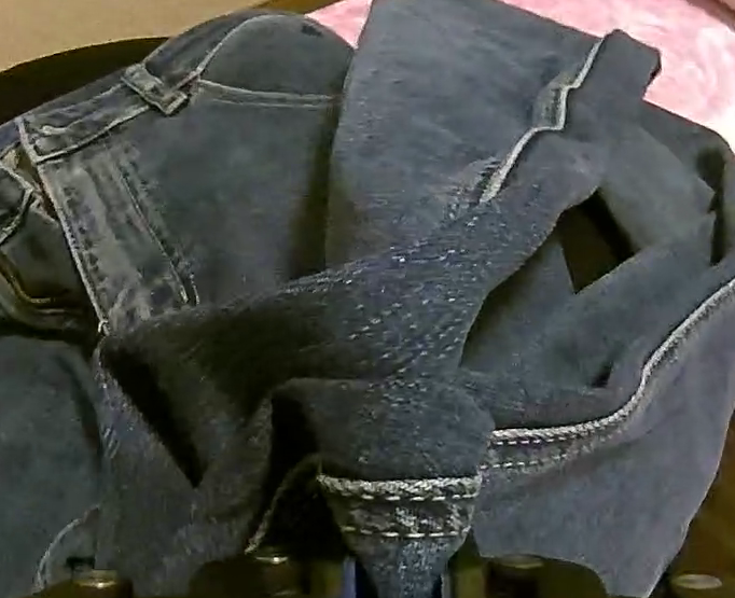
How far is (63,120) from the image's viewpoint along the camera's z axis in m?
0.347

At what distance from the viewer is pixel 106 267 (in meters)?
0.312

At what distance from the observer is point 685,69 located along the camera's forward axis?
65.4 cm

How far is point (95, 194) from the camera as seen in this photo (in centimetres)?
32.6

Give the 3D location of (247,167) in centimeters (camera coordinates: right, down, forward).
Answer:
(-5.1, -5.6, 33.7)

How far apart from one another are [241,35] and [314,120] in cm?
5.8

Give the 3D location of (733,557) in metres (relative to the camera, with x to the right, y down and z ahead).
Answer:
(0.188, 0.131, 0.369)

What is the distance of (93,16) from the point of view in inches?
64.46

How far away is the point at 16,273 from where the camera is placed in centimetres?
32.8

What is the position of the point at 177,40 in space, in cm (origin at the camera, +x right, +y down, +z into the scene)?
(-9.2, -12.5, 36.9)

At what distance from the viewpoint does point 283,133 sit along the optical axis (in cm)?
34.7

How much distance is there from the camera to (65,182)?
0.328 meters

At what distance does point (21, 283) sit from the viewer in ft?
1.079
